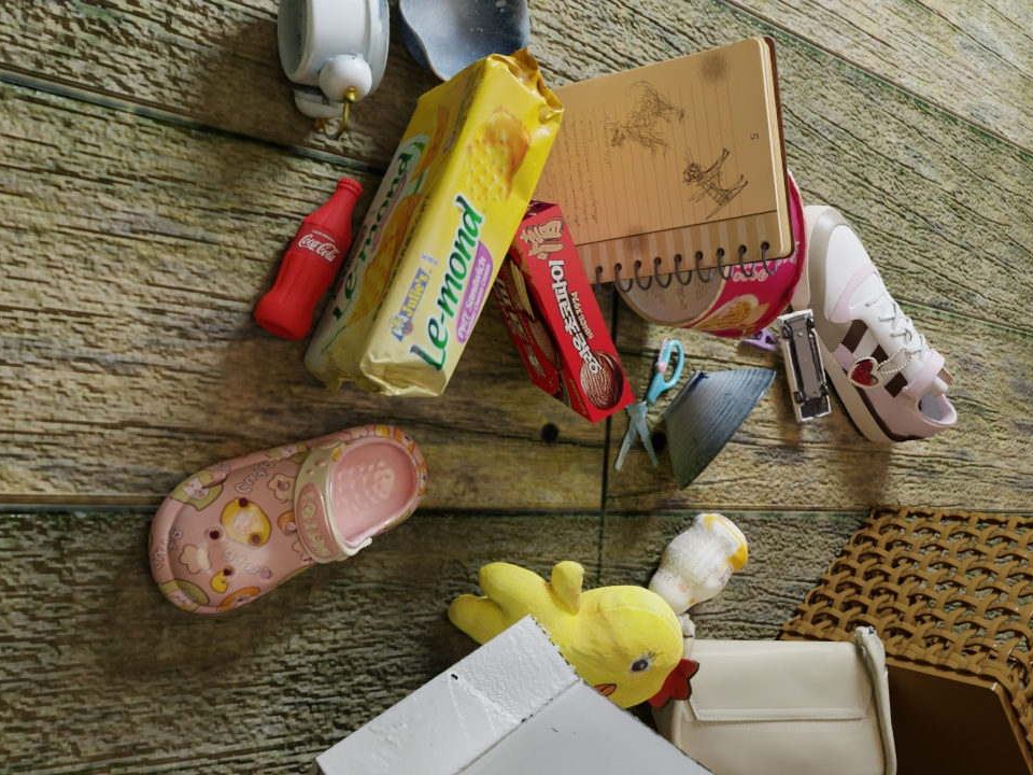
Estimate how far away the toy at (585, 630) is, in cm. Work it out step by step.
Endpoints: (460, 595), (688, 698)
Actual size ~ 20.0 cm
Apparent size = sqrt((688 - 460)**2 + (698 - 595)**2) = 250 px
Focal length ~ 990 px
Depth = focal length * actual size / apparent size = 990 * 20.0 / 250 = 79.2 cm
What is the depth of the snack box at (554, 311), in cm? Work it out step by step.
Endpoints: (528, 205), (611, 414)
Actual size ~ 16.7 cm
Apparent size = sqrt((611 - 528)**2 + (414 - 205)**2) = 225 px
Depth = focal length * actual size / apparent size = 990 * 16.7 / 225 = 73.5 cm
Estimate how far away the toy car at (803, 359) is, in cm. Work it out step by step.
Endpoints: (792, 312), (814, 419)
Actual size ~ 11.3 cm
Apparent size = sqrt((814 - 792)**2 + (419 - 312)**2) = 109 px
Depth = focal length * actual size / apparent size = 990 * 11.3 / 109 = 102.6 cm
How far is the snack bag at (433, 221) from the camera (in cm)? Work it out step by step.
Endpoints: (518, 52), (367, 391)
Actual size ~ 24.5 cm
Apparent size = sqrt((518 - 367)**2 + (391 - 52)**2) = 371 px
Depth = focal length * actual size / apparent size = 990 * 24.5 / 371 = 65.4 cm
